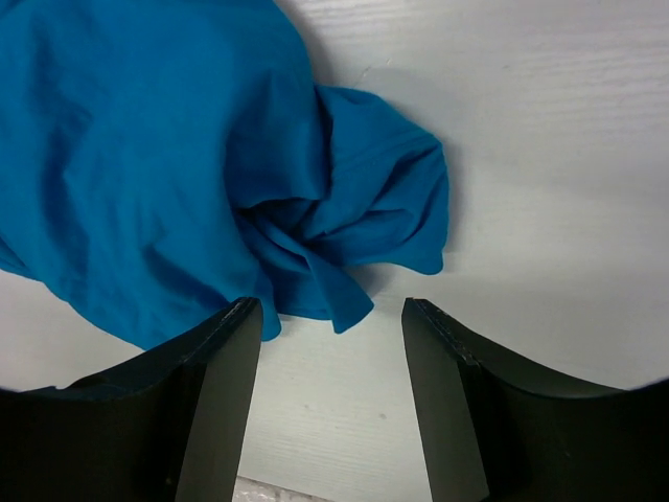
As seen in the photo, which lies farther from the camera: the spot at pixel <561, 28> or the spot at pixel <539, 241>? spot at pixel <539, 241>
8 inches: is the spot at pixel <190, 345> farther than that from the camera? No.
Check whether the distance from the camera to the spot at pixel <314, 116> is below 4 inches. No.
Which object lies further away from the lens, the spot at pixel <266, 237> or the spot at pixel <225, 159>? spot at pixel <266, 237>
